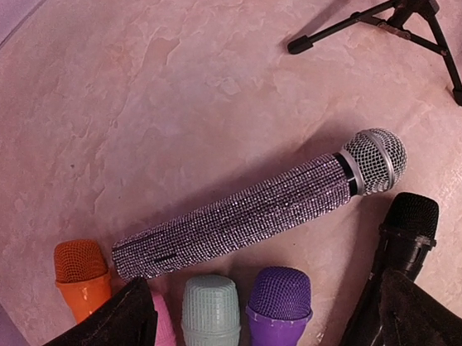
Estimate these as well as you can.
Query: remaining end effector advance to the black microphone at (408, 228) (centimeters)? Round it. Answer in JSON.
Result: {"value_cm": 8}
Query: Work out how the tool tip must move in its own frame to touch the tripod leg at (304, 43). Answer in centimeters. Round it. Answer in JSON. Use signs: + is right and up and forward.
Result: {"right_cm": 4, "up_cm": 6, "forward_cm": 20}
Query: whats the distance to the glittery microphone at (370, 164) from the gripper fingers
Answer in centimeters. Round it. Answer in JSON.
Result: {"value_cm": 13}
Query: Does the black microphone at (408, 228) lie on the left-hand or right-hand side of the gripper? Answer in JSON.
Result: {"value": "right"}
